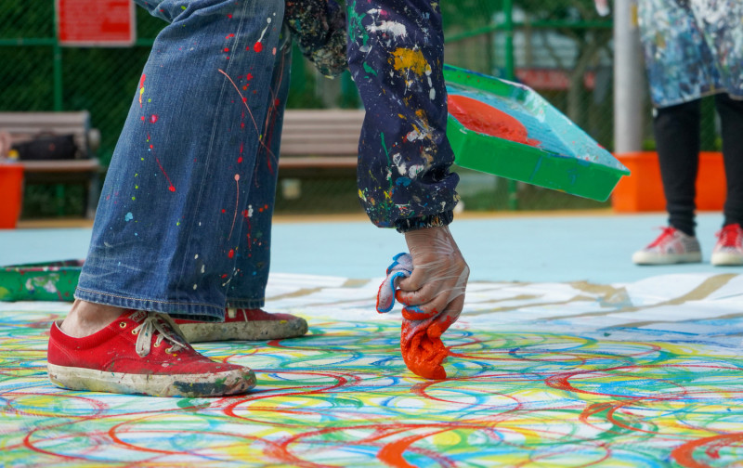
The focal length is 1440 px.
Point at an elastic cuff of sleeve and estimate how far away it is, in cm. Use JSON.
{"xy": [424, 222], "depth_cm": 182.3}
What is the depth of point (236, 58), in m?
1.80
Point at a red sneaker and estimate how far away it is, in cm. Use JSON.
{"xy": [141, 360], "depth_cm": 177.5}
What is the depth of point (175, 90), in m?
1.78
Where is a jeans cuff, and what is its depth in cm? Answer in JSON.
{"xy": [155, 305], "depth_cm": 176.5}
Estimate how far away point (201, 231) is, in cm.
177.8
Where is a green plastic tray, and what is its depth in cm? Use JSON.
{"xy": [544, 134], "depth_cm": 210.7}
